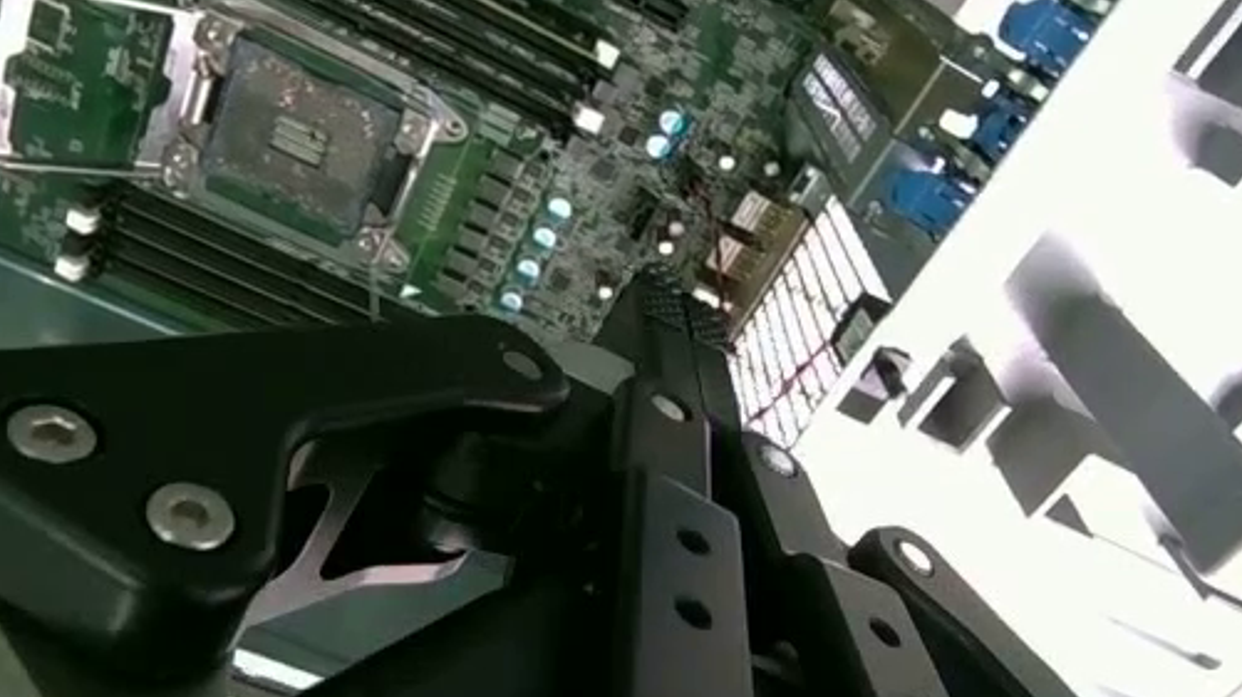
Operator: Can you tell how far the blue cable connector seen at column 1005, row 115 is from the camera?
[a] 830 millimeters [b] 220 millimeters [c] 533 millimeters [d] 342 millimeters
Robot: b
